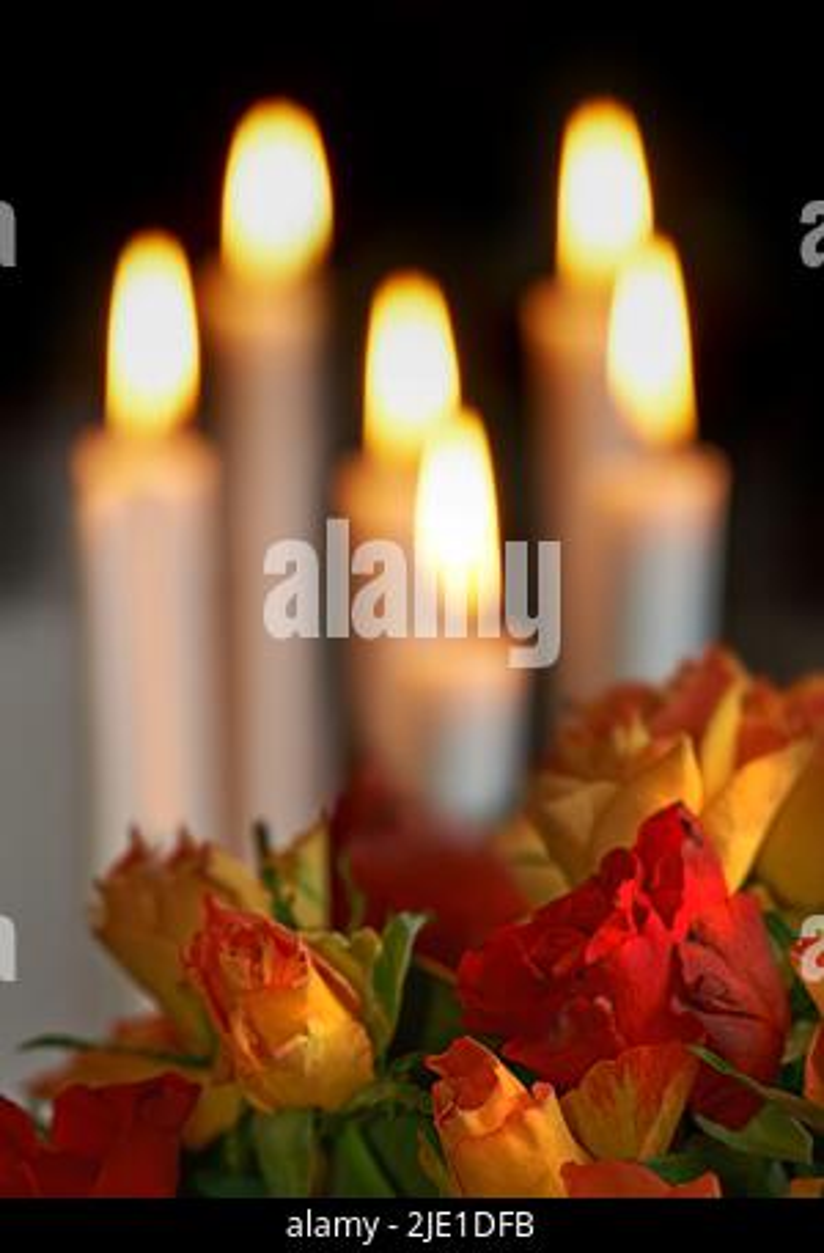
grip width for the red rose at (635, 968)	5 centimetres
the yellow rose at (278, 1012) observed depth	72 centimetres
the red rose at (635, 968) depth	72 centimetres
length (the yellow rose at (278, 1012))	4 centimetres
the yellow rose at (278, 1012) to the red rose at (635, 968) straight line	6 centimetres
